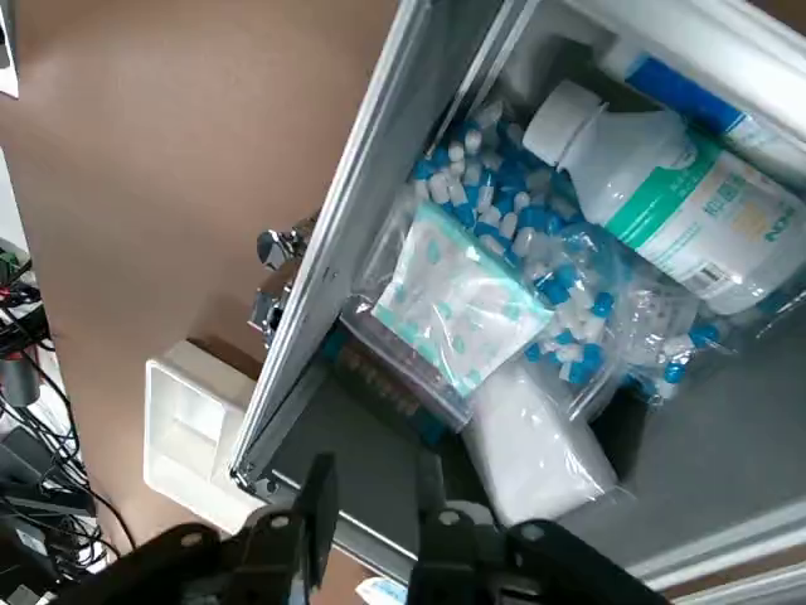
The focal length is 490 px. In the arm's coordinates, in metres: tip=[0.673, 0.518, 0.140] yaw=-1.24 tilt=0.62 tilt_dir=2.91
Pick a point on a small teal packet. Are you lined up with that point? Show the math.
Small teal packet: at (459, 296)
Spot straight below the gripper: (446, 334)
Error right in the image ≈ 0.004 m
Error up in the image ≈ 0.020 m
Image right, in the arm's axes = (cos(yaw), sin(yaw)) = (cos(-1.24), sin(-1.24)) = (0.325, -0.946)
Image up, in the arm's axes = (-sin(yaw), cos(yaw)) = (0.946, 0.325)
Move = error right × image right + error up × image up = 0.004 × (0.325, -0.946) + 0.020 × (0.946, 0.325) = (0.020, 0.003) m
Target = tip + move = (0.673, 0.518) + (0.020, 0.003) = (0.693, 0.521) m
Distance to move = √(0.020² + 0.003²) = 0.02022 m
Lined up (within 0.02 m)? 0.02022 ≥ 0.02, so no
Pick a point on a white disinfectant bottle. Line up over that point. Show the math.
White disinfectant bottle: at (655, 189)
Spot straight below the gripper: (446, 334)
Error right in the image ≈ 0.066 m
Error up in the image ≈ 0.072 m
Image right, in the arm's axes = (cos(yaw), sin(yaw)) = (cos(-1.24), sin(-1.24)) = (0.325, -0.946)
Image up, in the arm's axes = (-sin(yaw), cos(yaw)) = (0.946, 0.325)
Move = error right × image right + error up × image up = 0.066 × (0.325, -0.946) + 0.072 × (0.946, 0.325) = (0.090, -0.039) m
Target = tip + move = (0.673, 0.518) + (0.090, -0.039) = (0.763, 0.479) m
Distance to move = √(0.090² + (-0.039)²) = 0.098 m
Lined up to begin with (within 0.02 m)? 0.098 ≥ 0.02, so no
